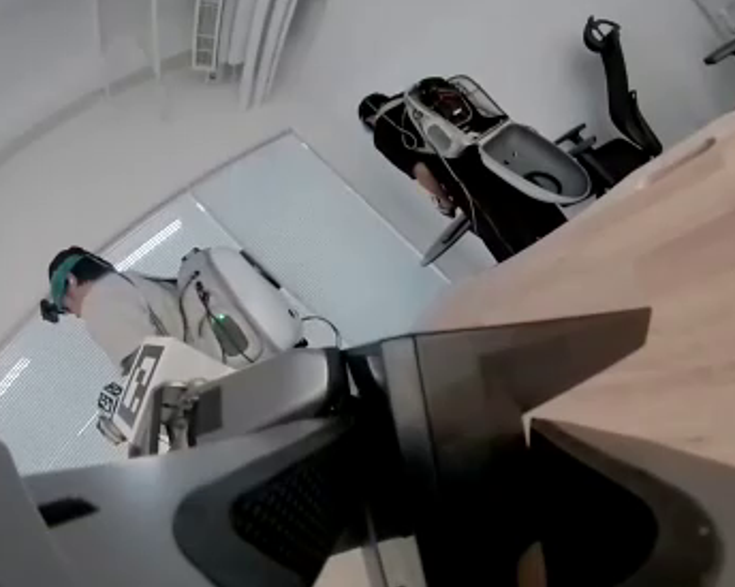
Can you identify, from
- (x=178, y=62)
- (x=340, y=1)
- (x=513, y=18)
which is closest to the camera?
(x=513, y=18)

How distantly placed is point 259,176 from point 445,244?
1679 mm

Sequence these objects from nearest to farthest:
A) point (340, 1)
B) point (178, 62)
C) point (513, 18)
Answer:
point (513, 18), point (340, 1), point (178, 62)

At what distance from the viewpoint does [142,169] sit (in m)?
2.209

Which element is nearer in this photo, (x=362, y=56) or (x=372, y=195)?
(x=362, y=56)

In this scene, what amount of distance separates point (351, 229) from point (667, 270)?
2.610 m

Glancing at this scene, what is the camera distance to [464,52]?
1.653 meters

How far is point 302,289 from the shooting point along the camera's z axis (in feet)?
8.107

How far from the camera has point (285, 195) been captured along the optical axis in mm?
2594

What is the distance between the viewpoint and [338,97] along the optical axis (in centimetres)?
244.7

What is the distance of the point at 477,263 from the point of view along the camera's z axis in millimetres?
2644

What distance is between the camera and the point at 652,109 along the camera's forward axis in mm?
1161

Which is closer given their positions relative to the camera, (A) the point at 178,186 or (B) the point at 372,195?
(A) the point at 178,186

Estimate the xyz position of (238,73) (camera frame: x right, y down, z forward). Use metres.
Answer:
(-1.294, -1.997, 2.636)

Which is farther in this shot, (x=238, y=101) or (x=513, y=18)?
(x=238, y=101)

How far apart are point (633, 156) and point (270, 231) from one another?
2.435m

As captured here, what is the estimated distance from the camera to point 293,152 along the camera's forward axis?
8.878ft

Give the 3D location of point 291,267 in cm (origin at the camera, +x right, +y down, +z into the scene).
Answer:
(-57.5, -18.9, 247.8)

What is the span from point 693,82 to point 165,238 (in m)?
3.398

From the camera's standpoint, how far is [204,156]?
94.77 inches

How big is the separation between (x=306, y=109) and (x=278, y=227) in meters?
1.141

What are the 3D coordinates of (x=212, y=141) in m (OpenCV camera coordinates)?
(-1.309, -1.199, 2.456)

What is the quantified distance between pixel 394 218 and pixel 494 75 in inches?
59.62
